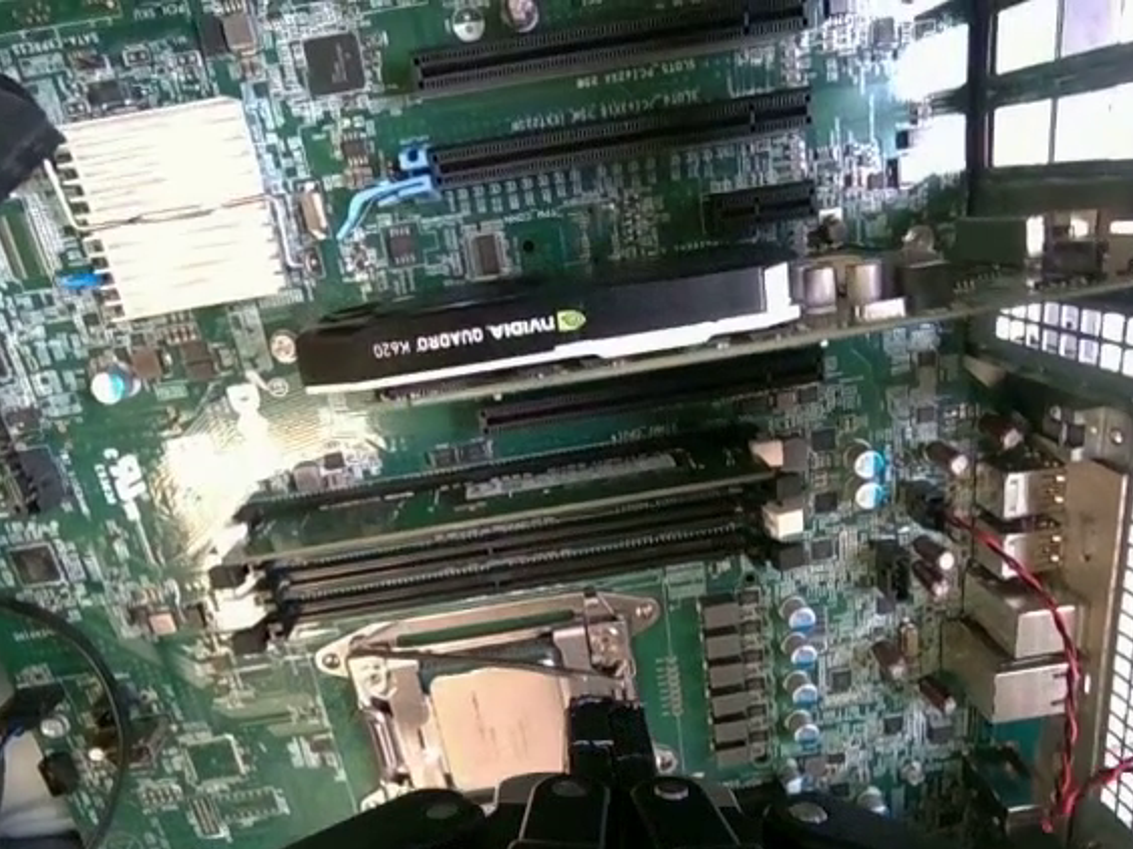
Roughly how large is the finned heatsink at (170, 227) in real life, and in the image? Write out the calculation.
Real span ≈ 4.3 cm
Opposite edges: (150, 112), (185, 308)
Apparent span = √((185 − 150)² + (308 − 112)²) = 199 px
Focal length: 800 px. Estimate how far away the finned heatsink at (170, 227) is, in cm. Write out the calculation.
Distance from the camera = focal length × real span / apparent span = 800 × 4.3 / 199 = 17.3 cm
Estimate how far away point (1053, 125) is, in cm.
17.1
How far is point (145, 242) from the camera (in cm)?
18.3
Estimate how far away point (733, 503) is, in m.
0.219
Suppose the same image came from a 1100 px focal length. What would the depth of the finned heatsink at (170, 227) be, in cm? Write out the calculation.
Distance from the camera = focal length × real span / apparent span = 1100 × 4.3 / 199 = 23.8 cm
